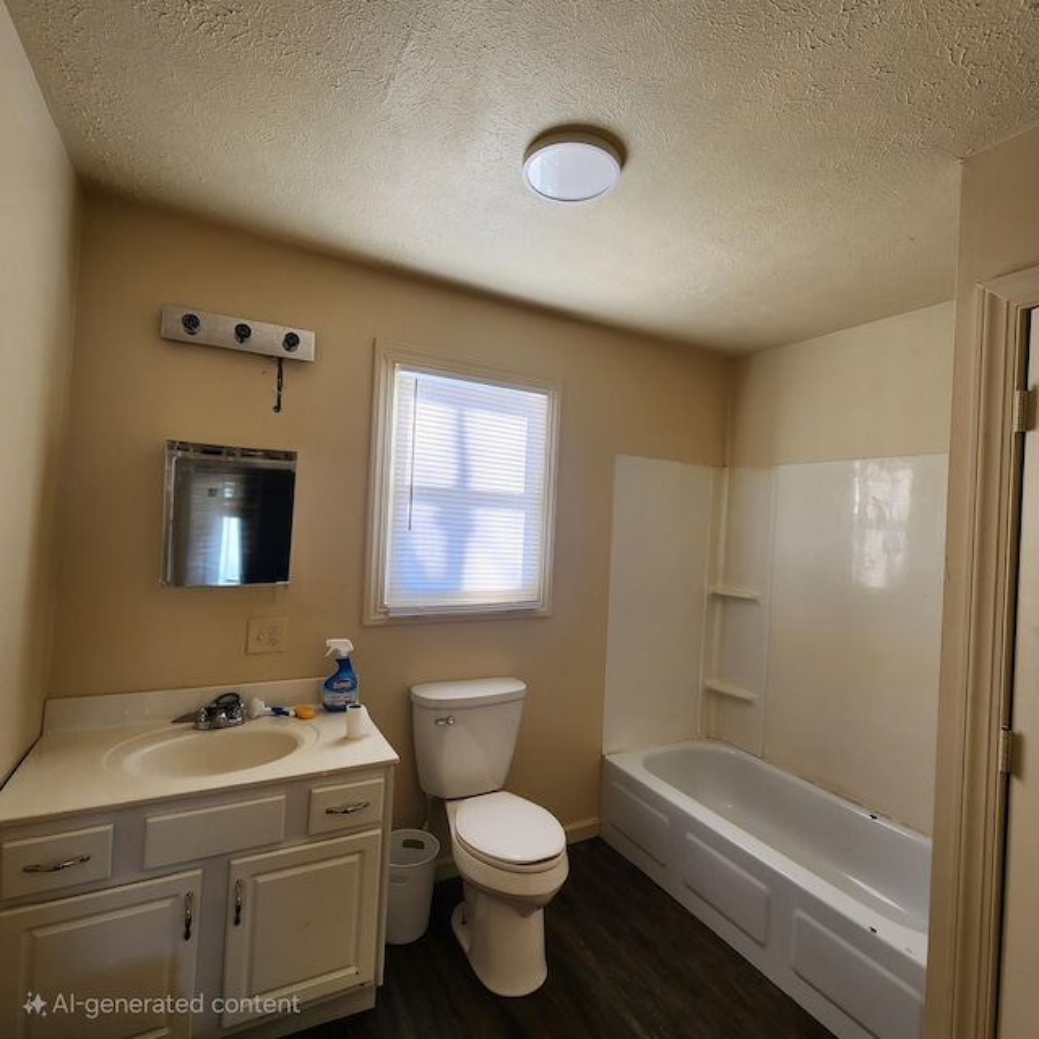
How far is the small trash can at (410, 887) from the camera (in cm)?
195.3
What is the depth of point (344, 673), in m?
1.97
